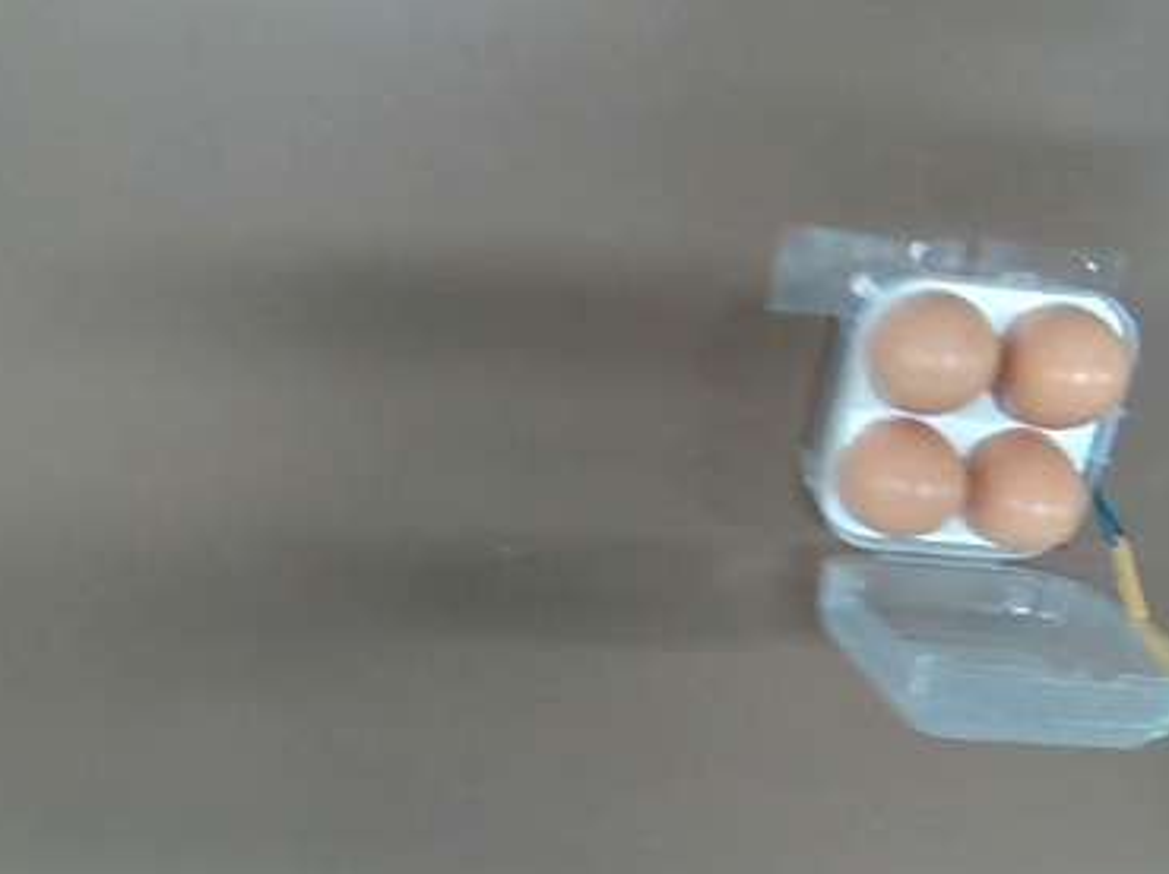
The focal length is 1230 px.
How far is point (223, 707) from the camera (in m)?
0.50
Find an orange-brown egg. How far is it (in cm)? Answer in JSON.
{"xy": [1066, 368], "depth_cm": 40.7}
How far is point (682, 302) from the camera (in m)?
0.44
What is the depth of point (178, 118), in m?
0.40
